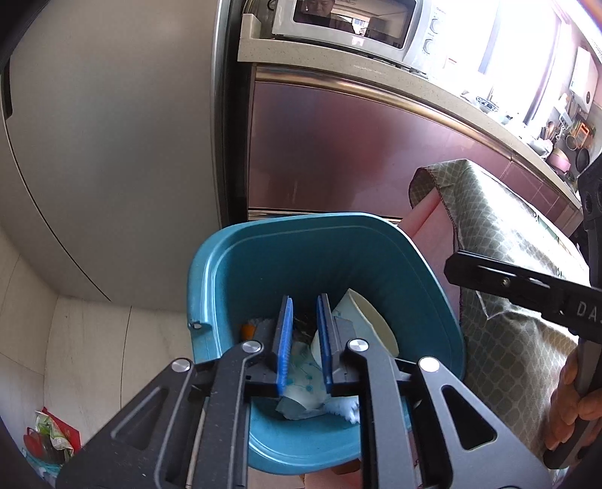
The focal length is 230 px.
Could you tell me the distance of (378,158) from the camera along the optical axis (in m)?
0.447

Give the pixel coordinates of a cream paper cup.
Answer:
[372, 320]

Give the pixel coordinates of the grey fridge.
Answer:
(105, 150)

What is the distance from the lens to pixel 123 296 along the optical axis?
0.616 meters

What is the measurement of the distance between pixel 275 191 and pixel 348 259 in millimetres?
300

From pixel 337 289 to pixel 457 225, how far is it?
0.572ft

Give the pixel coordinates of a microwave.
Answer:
(349, 26)

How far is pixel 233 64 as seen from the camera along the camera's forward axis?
0.892 ft

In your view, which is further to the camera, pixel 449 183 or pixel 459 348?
pixel 449 183

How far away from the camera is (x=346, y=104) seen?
1.142 ft

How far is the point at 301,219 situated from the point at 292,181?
0.984 ft

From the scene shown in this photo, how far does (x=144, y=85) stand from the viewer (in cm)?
19.6

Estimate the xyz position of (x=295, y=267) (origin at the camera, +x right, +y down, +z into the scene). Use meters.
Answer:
(-0.009, 0.026, 0.242)

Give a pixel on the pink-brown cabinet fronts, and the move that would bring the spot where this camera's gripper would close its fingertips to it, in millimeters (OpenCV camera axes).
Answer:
(338,150), offset (68, -216, 296)

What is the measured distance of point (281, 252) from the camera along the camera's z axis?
0.217 meters

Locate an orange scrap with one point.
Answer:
(248,331)

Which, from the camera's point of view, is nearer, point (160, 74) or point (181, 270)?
point (160, 74)

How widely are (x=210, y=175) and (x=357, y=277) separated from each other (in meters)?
0.265

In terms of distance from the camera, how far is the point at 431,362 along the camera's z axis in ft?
0.211

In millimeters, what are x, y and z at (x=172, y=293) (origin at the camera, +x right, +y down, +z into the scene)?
(-396, 153, 610)

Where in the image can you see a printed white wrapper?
[304,383]

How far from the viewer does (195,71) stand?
204mm

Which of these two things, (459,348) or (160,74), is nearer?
(459,348)
